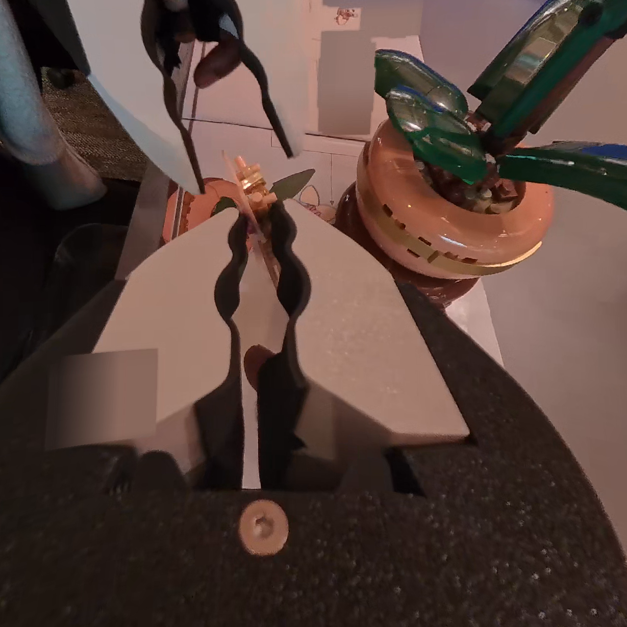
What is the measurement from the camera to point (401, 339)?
84 millimetres

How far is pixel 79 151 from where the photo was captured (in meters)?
0.974

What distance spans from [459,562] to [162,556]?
34 mm

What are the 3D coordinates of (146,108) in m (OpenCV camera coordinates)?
(-0.058, -0.072, 0.127)

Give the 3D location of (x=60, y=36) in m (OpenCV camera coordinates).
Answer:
(-0.085, -0.093, 0.116)

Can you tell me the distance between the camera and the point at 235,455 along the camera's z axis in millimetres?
177

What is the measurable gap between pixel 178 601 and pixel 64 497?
0.072 ft

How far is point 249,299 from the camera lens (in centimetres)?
20.2

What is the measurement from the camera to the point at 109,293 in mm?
85

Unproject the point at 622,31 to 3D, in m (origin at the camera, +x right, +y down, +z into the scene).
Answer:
(0.086, -0.080, 0.113)

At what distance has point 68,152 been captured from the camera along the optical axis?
0.265 metres

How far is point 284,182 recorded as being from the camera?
231mm

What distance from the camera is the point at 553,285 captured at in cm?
25.3

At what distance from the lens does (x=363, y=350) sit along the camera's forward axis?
81mm
